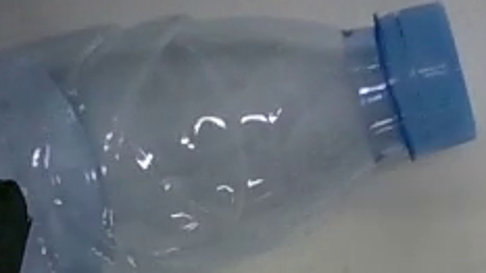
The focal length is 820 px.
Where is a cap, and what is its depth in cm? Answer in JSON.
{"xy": [416, 38], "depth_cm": 17.1}
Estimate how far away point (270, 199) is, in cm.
19.1
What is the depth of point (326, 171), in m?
0.190
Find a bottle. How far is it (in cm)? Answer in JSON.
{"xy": [169, 146], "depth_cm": 18.1}
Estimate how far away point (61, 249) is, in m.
0.171
